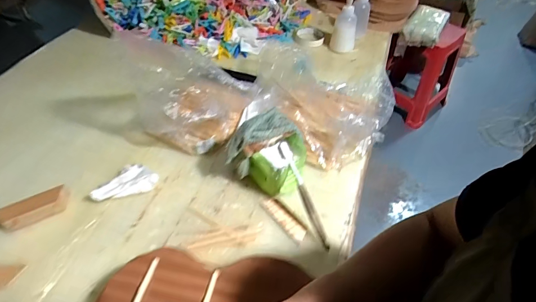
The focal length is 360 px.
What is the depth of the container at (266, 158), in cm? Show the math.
Opposite edges: (271, 108), (271, 196)
True size across the view ≈ 15.5 cm
Size in pixels = 196 − 108 = 88 px
Depth = focal length × true size / size in pixels = 360 × 15.5 / 88 = 63.4 cm
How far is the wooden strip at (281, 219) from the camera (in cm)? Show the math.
Opposite edges: (263, 199), (303, 239)
True size across the view ≈ 9.6 cm
Size in pixels = √((303 − 263)² + (239 − 199)²) = 57 px
Depth = focal length × true size / size in pixels = 360 × 9.6 / 57 = 60.6 cm
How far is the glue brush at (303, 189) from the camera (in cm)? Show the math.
Opposite edges: (280, 141), (329, 249)
True size across the view ≈ 19.0 cm
Size in pixels = √((329 − 280)² + (249 − 141)²) = 119 px
Depth = focal length × true size / size in pixels = 360 × 19.0 / 119 = 57.5 cm
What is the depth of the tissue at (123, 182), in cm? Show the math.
Opposite edges: (89, 193), (159, 179)
True size across the view ≈ 12.6 cm
Size in pixels = √((159 − 89)² + (193 − 179)²) = 71 px
Depth = focal length × true size / size in pixels = 360 × 12.6 / 71 = 63.9 cm
